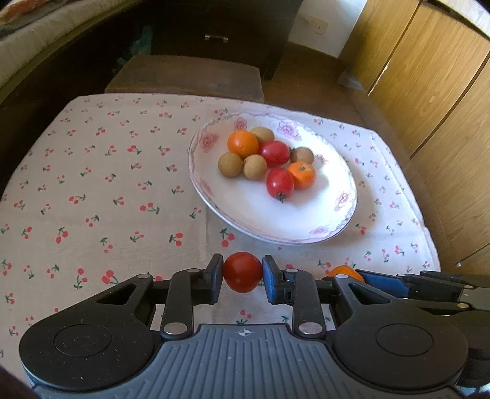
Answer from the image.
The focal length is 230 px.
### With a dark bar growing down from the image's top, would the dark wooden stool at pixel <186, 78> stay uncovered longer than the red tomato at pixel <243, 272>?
No

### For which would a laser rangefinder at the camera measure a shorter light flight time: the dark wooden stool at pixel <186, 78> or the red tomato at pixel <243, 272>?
The red tomato

